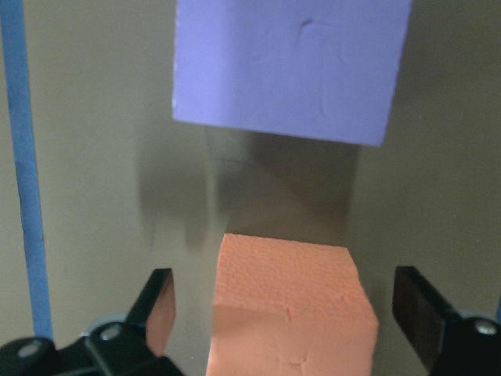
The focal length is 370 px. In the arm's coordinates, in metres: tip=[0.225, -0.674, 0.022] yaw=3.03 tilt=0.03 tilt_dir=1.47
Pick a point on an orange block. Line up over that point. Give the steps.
Orange block: pixel (294, 315)
Going straight down, the gripper lands at: (283, 275)
Error right in the picture ≈ 0.003 m
Error up in the picture ≈ 0.003 m
Picture right, in the arm's axes = (cos(yaw), sin(yaw)) = (cos(3.03), sin(3.03)) = (-0.994, 0.111)
Picture up, in the arm's axes = (-sin(yaw), cos(yaw)) = (-0.111, -0.994)
Move = error right * picture right + error up * picture up = 0.003 * (-0.994, 0.111) + 0.003 * (-0.111, -0.994) = (-0.003, -0.003) m
Target = tip + move = (0.225, -0.674) + (-0.003, -0.003) = (0.222, -0.677) m
Length of the move = sqrt((-0.003)^2 + (-0.003)^2) = 0.004 m
Lined up to begin with (within 0.02 m)? 0.004 < 0.02, so yes
